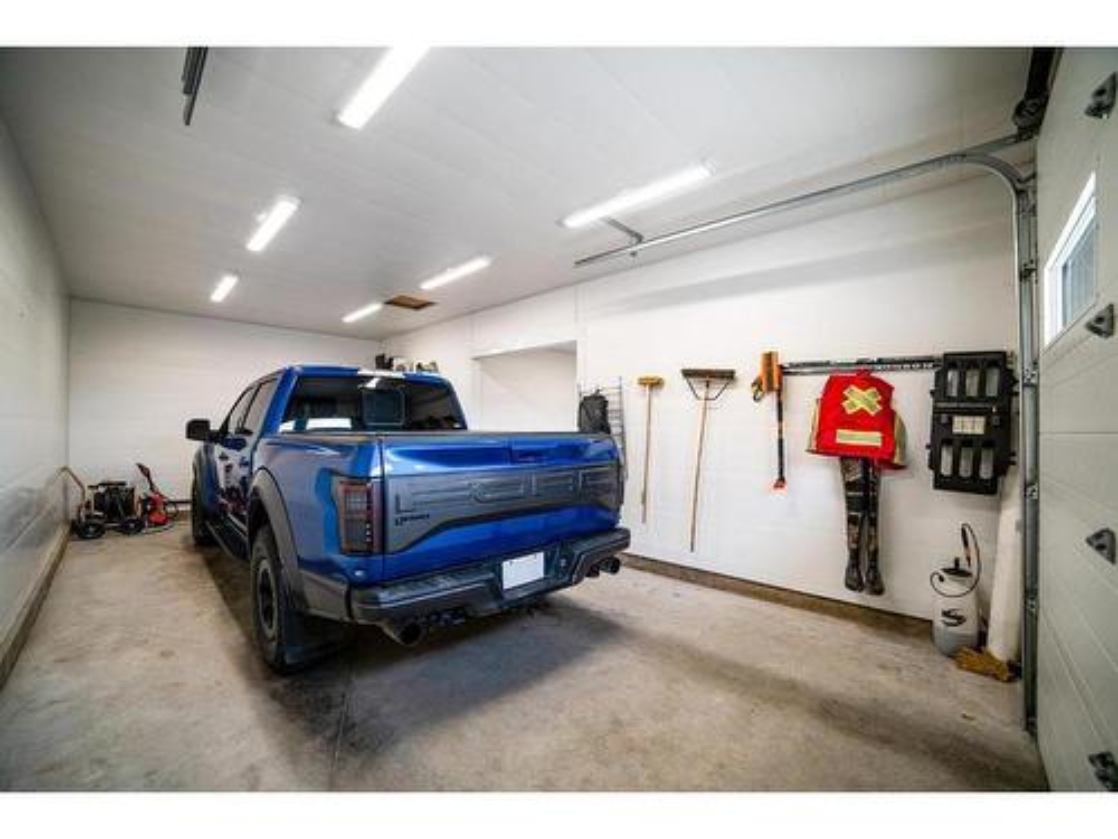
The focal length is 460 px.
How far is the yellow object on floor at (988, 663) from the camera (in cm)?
257.0
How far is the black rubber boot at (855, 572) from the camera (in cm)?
325.2
